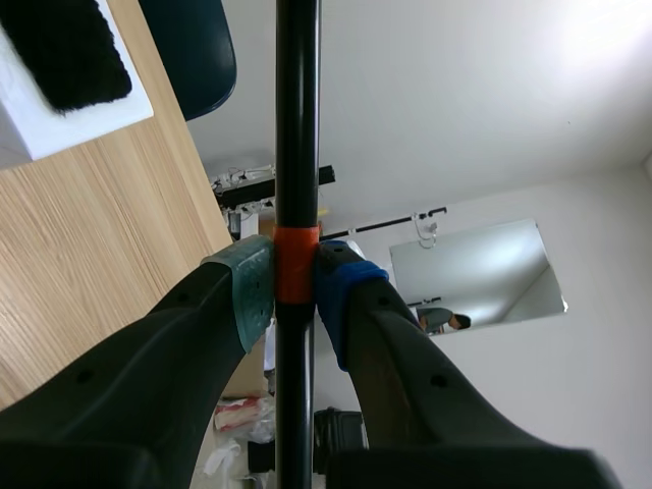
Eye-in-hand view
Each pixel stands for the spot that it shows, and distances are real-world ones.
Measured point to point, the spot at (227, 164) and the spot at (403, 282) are 4.2 ft apart.
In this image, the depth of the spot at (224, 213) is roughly 7.3 ft.
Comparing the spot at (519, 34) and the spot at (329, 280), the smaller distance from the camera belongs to the spot at (329, 280).
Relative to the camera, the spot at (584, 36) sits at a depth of 5.1 ft.
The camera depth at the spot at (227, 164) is 6.5 ft.
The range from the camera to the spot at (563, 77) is 5.7 ft.
